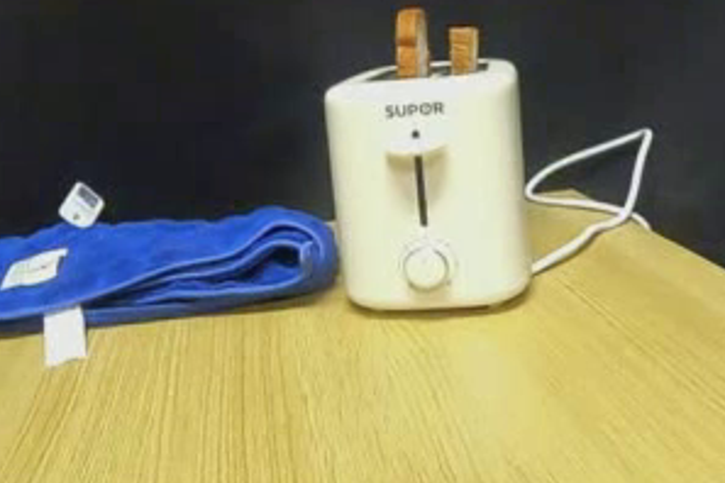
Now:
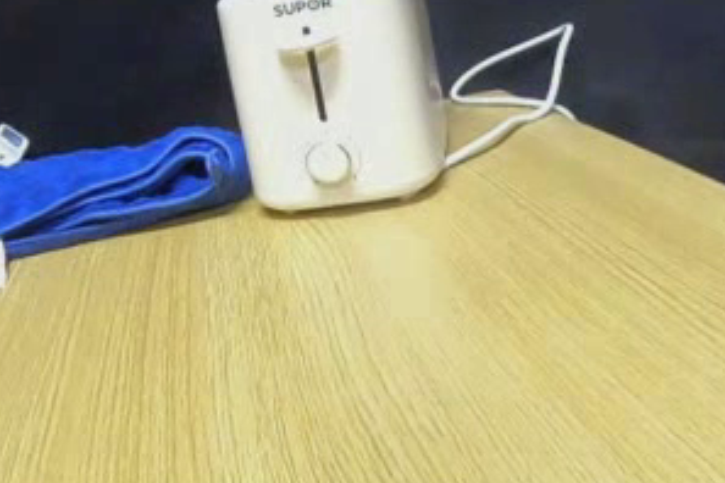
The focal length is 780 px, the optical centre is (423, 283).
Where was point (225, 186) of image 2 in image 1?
[314, 277]
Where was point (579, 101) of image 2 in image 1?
[654, 209]
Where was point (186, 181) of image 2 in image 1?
[275, 269]
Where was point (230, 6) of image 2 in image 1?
[337, 98]
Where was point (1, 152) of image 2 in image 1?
[76, 211]
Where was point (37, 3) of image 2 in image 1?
[128, 64]
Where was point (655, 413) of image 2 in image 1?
out of view
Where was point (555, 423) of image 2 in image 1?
out of view
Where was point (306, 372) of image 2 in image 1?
out of view
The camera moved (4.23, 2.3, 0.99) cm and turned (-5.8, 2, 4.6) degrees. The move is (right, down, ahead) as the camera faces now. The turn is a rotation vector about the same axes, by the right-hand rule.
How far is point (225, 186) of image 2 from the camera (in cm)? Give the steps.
In image 1: (314, 277)
Lens distortion: too large to triangulate
Depth by eye ≈ 56.4 cm
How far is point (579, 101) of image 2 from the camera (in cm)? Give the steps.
In image 1: (654, 209)
Lens distortion: too large to triangulate
Depth by eye ≈ 84.1 cm
